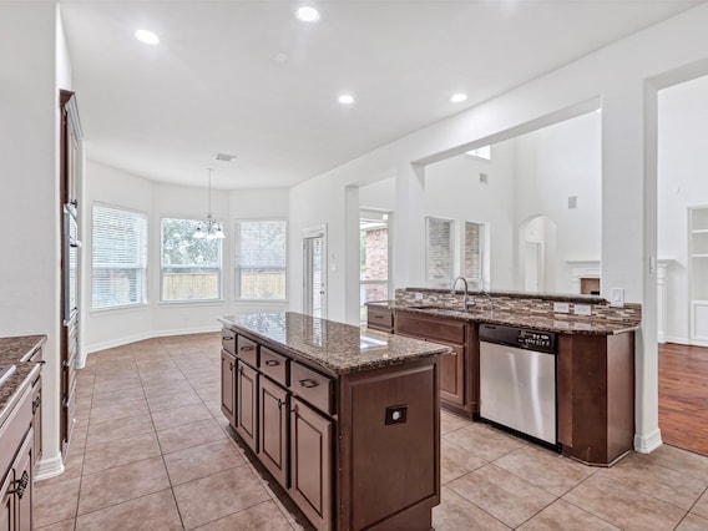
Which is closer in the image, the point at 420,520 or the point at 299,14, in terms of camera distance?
the point at 420,520

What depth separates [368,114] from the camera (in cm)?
410

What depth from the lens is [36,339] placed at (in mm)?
2153

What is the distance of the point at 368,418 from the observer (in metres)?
1.69

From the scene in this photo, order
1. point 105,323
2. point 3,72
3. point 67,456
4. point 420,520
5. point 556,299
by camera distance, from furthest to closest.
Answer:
point 105,323 → point 556,299 → point 67,456 → point 3,72 → point 420,520

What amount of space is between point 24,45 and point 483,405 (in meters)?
4.00

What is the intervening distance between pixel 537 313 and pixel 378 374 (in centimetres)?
219

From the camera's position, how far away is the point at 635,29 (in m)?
2.69

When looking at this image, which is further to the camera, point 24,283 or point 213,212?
point 213,212

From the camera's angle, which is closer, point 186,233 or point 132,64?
point 132,64

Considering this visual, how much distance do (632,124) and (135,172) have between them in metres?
6.78

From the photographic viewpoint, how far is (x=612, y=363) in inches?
99.2

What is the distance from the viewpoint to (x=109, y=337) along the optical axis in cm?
613

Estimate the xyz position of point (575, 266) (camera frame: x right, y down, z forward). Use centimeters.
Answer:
(457, 1, 801)

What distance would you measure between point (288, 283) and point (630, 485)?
6284 millimetres

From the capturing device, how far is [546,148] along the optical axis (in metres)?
8.39

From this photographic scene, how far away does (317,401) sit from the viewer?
1.75 m

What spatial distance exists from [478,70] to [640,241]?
182 centimetres

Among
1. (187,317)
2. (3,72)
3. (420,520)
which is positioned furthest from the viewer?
(187,317)

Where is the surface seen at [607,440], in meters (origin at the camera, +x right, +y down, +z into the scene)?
(1.63, 1.13, 2.49)

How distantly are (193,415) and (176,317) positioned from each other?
443cm

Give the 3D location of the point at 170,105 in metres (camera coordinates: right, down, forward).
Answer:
(-1.85, -1.61, 3.83)

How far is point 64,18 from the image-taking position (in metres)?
2.48
